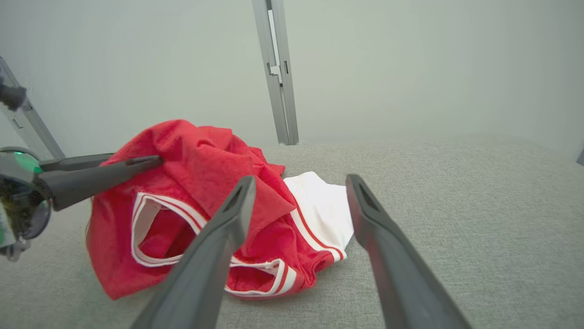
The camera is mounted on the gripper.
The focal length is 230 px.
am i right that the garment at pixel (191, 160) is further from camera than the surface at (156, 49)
no

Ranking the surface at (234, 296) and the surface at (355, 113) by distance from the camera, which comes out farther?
surface at (355, 113)

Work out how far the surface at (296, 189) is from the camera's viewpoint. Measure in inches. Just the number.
11.6

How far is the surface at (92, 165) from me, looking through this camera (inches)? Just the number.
8.1

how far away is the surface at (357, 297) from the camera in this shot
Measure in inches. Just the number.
7.4

